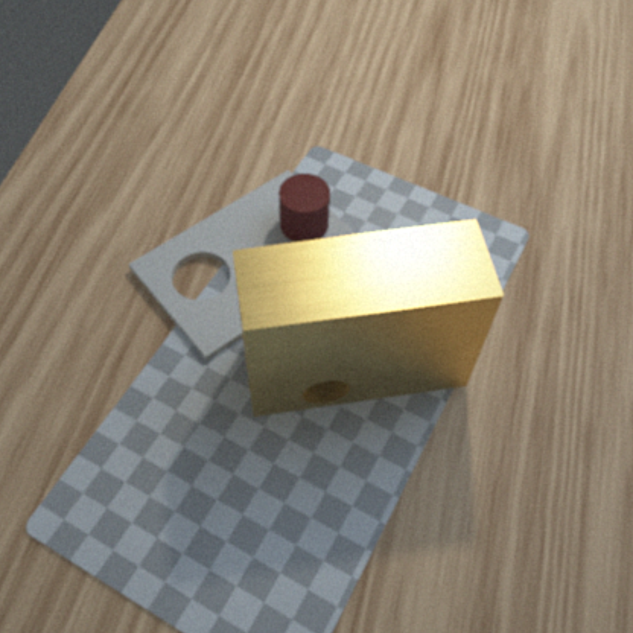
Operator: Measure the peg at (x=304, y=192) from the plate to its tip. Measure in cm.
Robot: around 4.6 cm
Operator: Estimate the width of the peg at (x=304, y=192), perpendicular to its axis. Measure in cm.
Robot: around 4.6 cm
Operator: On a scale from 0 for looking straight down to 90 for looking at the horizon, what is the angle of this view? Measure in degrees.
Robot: around 32 deg
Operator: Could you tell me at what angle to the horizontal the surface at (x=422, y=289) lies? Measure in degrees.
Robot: around 0 deg
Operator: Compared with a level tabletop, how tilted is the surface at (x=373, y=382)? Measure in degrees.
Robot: around 90 deg
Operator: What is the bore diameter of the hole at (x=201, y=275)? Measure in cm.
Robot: around 5.3 cm
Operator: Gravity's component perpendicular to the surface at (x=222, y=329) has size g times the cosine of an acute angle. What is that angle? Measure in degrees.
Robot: around 0 deg
